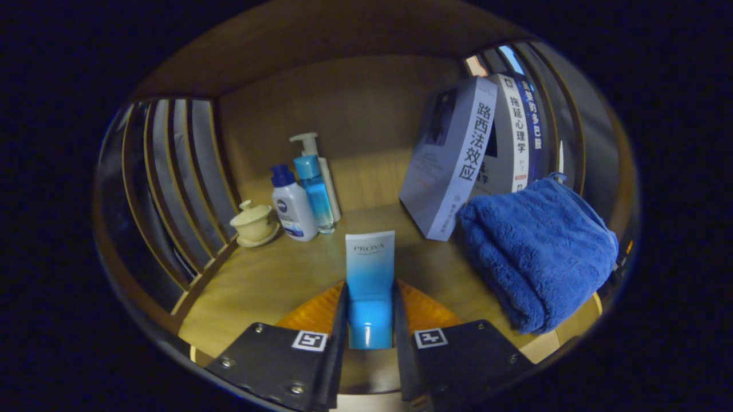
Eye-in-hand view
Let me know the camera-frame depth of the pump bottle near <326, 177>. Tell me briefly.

It's about 296 mm away.

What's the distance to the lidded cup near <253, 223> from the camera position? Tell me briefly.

259 mm from the camera.

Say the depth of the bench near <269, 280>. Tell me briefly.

The camera is 203 mm from the bench near <269, 280>.

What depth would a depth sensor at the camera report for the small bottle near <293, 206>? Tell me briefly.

254 mm, roughly.

